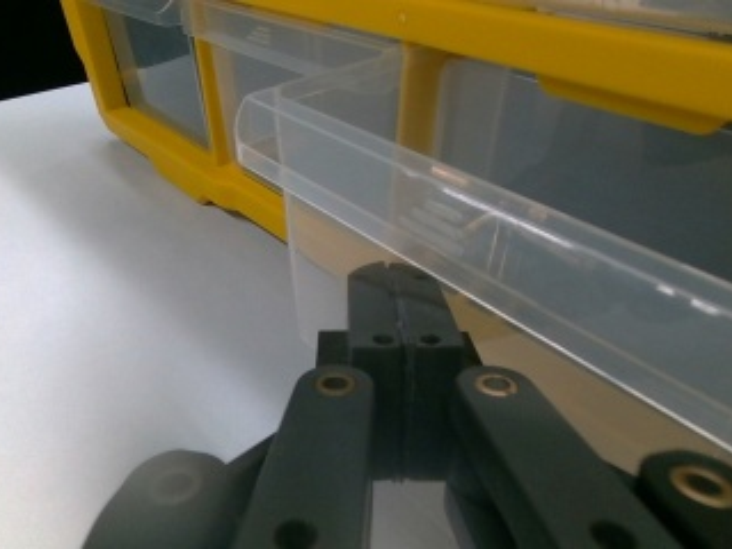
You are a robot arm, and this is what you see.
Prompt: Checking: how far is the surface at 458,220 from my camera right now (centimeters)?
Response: Somewhere near 8.0 cm.

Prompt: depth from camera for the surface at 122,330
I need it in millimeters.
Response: Its depth is about 196 mm.

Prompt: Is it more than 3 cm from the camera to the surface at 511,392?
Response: yep

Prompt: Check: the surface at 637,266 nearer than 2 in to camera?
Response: nope

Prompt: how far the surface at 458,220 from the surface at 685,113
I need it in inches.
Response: Roughly 2.4 in in a straight line.

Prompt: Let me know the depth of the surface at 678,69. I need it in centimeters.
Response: Roughly 9.9 cm.

